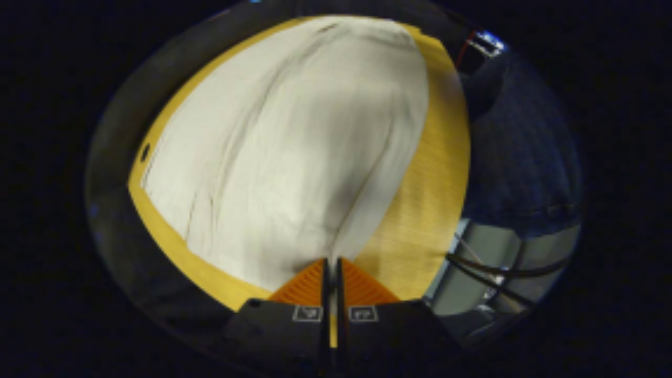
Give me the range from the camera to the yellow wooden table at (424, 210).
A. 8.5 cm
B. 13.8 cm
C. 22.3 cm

B.

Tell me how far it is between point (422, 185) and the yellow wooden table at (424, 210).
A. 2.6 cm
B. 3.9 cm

A.

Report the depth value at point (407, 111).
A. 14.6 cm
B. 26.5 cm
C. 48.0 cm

A.

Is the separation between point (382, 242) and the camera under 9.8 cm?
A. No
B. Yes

A.

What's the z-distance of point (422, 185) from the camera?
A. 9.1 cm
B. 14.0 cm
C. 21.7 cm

B.

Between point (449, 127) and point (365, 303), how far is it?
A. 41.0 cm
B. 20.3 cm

B.

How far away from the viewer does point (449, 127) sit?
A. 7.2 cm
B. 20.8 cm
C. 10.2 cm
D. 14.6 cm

D.

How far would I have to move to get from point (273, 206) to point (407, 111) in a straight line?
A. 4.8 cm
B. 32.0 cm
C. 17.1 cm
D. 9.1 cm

C.

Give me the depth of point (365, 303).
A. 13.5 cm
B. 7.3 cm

B.

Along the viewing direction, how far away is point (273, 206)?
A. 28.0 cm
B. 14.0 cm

B.

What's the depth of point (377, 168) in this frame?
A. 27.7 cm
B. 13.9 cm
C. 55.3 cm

B.

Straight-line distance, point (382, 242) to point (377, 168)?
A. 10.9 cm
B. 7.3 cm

B.

